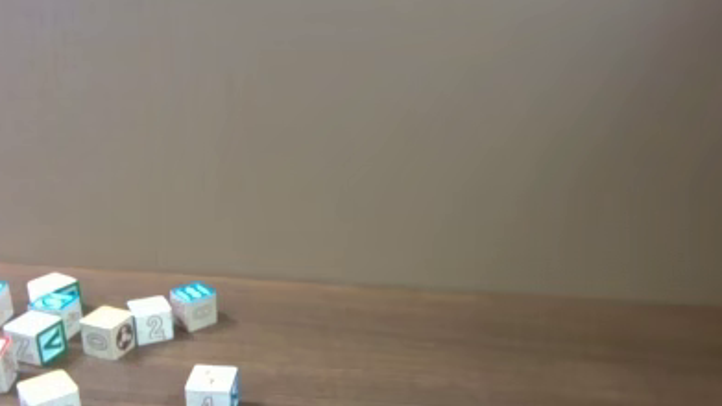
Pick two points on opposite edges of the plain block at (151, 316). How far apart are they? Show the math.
True span ≈ 3.9 cm
Opposite edges: (147, 298), (158, 343)
Apparent span = √((158 − 147)² + (343 − 298)²) = 46 px
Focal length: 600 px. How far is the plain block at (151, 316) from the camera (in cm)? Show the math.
Depth = focal length × true span / apparent span = 600 × 3.9 / 46 = 50.9 cm
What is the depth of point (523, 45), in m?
0.54
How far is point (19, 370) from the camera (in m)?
0.45
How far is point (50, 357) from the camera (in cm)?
46.4
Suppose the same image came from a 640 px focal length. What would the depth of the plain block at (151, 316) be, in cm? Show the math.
Depth = focal length × true span / apparent span = 640 × 3.9 / 46 = 54.3 cm
